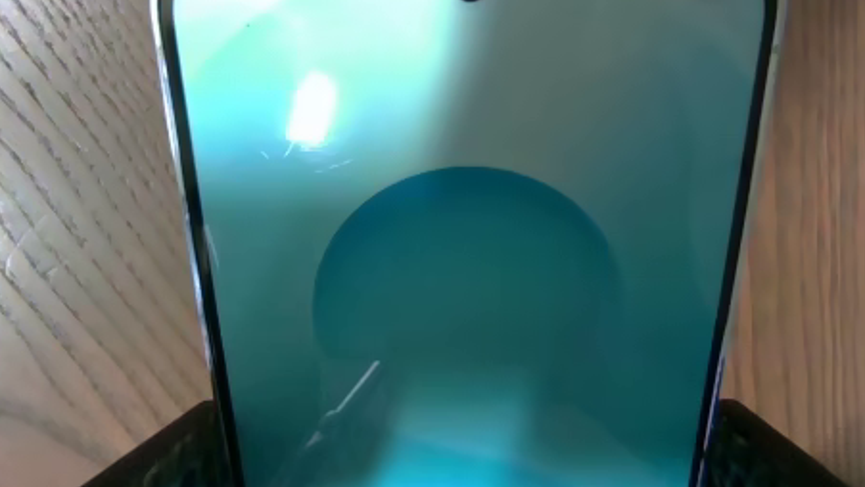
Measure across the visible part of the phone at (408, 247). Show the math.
True size ≈ 7.0 cm
Edges: (190, 247), (739, 247)
Size in the image = 739 − 190 = 549 px
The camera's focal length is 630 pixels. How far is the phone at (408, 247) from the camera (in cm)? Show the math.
Distance = focal length × true size / size in the image = 630 × 7.0 / 549 = 8.0 cm
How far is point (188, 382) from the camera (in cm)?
20.5
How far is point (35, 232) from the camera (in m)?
0.171
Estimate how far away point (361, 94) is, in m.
0.073
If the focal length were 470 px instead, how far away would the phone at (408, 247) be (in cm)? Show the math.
Distance = focal length × true size / size in the image = 470 × 7.0 / 549 = 6.0 cm
